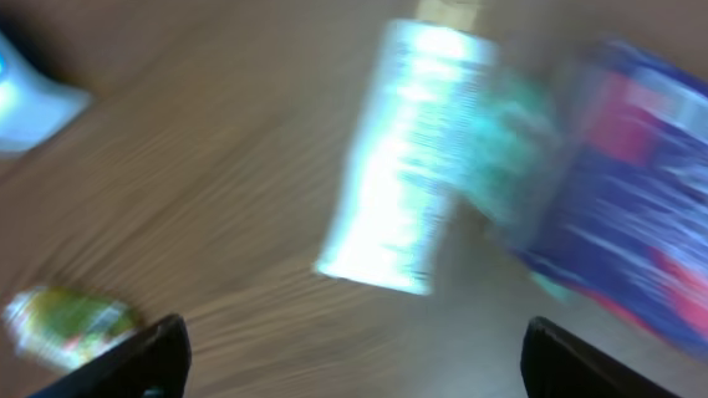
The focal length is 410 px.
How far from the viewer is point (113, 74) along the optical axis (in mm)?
355

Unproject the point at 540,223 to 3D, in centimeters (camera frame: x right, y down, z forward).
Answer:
(11.4, 1.5, 24.7)

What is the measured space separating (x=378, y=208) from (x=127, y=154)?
0.237 metres

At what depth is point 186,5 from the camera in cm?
32.4

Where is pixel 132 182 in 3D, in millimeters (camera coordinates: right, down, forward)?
(-204, -16, 370)

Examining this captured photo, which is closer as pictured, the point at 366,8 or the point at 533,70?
the point at 533,70

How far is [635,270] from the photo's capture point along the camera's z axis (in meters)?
0.208

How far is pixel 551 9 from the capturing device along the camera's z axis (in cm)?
25.7

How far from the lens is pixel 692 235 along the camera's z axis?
20.1 centimetres

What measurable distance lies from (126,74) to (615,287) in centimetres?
39.8

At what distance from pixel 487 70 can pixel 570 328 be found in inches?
7.65

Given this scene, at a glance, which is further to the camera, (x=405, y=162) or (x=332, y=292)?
(x=332, y=292)

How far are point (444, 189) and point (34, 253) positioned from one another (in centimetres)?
42.5

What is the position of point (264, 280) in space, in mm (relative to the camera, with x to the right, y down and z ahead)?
(-78, 70, 351)

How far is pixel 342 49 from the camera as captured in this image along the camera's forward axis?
0.298m

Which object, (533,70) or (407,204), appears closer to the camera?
(533,70)

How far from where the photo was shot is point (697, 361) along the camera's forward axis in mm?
273

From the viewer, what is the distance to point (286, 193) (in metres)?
0.331

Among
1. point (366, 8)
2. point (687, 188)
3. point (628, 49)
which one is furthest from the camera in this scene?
point (366, 8)

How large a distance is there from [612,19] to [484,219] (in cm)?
15.2

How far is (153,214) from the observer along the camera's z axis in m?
0.370

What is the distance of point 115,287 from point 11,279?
13.9 centimetres

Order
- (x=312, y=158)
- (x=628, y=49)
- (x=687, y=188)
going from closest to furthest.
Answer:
(x=687, y=188)
(x=628, y=49)
(x=312, y=158)
